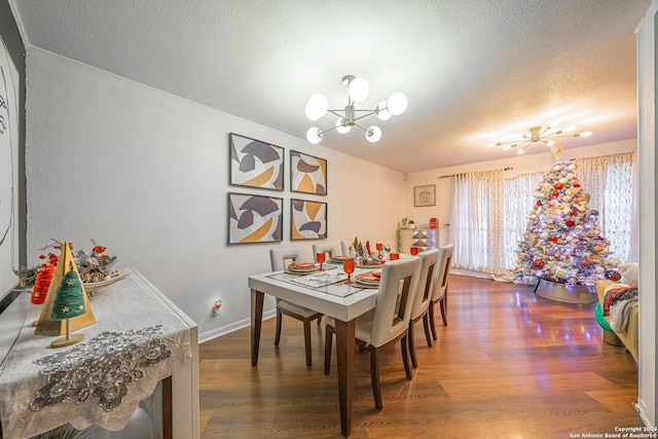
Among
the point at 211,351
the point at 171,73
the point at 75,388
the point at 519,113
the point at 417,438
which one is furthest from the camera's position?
the point at 519,113

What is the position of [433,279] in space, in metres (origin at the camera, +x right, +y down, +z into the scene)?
(0.97, 0.55, 2.17)

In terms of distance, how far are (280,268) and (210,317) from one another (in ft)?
2.96

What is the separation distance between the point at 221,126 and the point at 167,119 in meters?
0.49

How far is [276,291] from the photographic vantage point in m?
1.70

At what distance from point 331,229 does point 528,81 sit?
2.77 meters

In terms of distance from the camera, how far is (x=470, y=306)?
320cm

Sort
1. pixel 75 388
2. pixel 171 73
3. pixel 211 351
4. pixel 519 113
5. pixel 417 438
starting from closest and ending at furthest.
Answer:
1. pixel 75 388
2. pixel 417 438
3. pixel 171 73
4. pixel 211 351
5. pixel 519 113

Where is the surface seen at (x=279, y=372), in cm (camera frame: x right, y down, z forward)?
(-39, 121, 185)

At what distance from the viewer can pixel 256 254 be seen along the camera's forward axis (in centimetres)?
278

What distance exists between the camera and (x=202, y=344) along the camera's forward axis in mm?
2242

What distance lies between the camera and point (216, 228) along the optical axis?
8.08 ft

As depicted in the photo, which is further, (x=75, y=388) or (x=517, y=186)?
(x=517, y=186)

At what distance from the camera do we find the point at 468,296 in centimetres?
362

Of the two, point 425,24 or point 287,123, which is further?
point 287,123

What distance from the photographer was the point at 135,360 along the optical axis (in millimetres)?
683

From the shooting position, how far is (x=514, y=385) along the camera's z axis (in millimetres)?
1690

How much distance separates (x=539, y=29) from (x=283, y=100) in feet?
6.20

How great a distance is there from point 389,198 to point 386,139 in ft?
6.51

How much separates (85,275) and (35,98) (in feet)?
4.61

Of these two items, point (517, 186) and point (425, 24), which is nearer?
point (425, 24)

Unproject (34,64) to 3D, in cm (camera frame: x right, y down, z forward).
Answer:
(-195, -103, 155)

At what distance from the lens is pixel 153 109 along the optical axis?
204 centimetres
